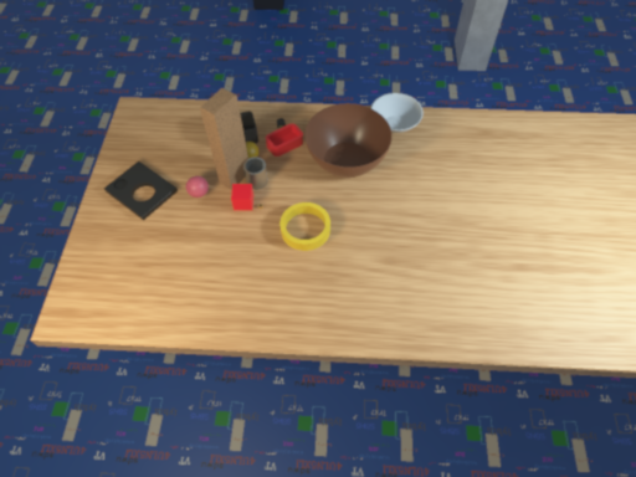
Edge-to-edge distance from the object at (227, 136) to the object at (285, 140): 2.4 in
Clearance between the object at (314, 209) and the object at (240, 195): 2.6 in
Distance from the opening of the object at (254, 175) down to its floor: 1.8 in
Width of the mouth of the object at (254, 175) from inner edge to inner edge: 1.4 in
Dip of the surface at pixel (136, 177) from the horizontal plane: 1 deg
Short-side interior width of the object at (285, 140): 1.3 in
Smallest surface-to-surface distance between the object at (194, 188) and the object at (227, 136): 1.0 in
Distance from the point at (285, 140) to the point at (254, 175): 5.6 in
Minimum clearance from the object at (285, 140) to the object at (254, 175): 2.1 in
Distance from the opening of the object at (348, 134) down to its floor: 2.9 in
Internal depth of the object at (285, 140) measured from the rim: 0.7 in
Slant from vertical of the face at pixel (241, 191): 90 deg
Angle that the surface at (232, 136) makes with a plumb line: 0 deg
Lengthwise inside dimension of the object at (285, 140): 2.4 in
